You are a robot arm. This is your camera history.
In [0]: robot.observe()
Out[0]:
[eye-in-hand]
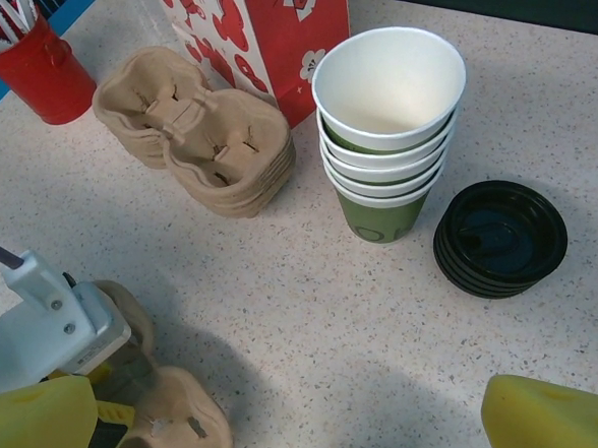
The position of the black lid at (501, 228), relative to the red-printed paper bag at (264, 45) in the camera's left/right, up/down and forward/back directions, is 197 mm to the right, 168 mm down and 31 mm back.
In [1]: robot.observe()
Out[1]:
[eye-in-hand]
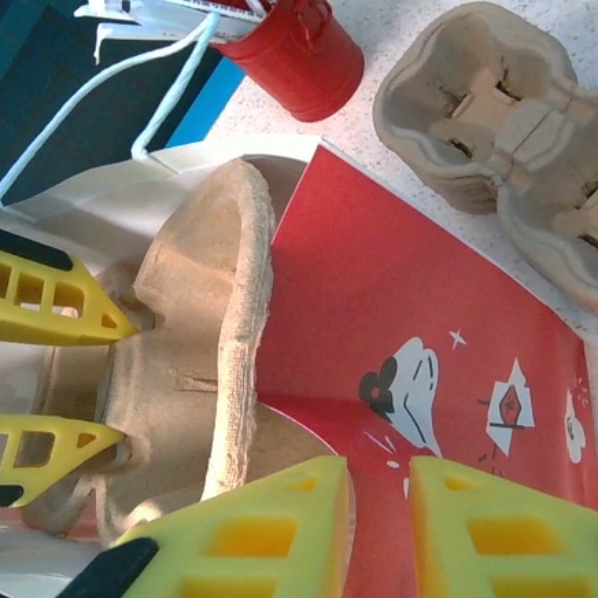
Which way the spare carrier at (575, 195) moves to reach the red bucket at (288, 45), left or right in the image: left.
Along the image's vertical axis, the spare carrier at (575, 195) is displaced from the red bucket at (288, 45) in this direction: down.
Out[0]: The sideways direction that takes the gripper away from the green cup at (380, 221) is left.
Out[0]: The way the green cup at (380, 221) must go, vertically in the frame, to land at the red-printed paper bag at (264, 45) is up.
